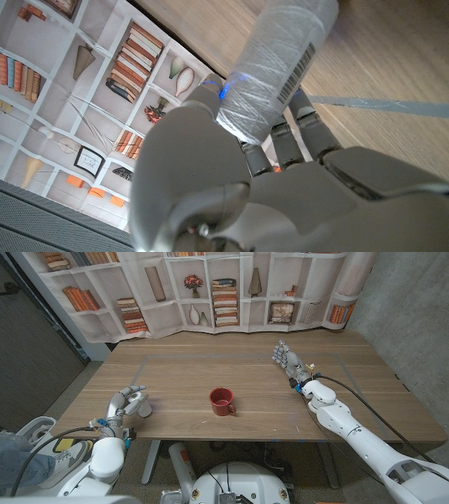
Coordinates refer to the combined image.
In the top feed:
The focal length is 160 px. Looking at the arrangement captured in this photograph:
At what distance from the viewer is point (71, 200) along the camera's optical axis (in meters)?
0.70

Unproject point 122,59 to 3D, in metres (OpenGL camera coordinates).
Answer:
(-0.399, 0.267, -0.603)

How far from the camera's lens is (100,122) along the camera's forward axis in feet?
2.10

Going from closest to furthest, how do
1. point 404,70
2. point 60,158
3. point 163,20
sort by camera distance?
point 404,70 → point 163,20 → point 60,158

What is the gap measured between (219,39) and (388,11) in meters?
0.28

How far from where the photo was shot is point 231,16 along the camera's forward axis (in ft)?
0.70

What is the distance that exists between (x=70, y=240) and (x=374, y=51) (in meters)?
1.84

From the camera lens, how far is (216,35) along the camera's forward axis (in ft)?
1.02

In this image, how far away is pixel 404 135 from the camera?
0.585ft

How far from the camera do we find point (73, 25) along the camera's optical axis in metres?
0.57

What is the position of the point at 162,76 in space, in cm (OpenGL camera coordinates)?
(-25.2, 21.6, -63.0)

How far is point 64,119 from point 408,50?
923mm

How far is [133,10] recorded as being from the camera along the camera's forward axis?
1.845ft

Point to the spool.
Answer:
(277, 67)

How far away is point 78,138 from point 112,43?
384 millimetres

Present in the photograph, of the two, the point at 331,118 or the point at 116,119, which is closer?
the point at 331,118

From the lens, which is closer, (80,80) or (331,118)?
(331,118)

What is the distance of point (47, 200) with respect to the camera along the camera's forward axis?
4.189ft
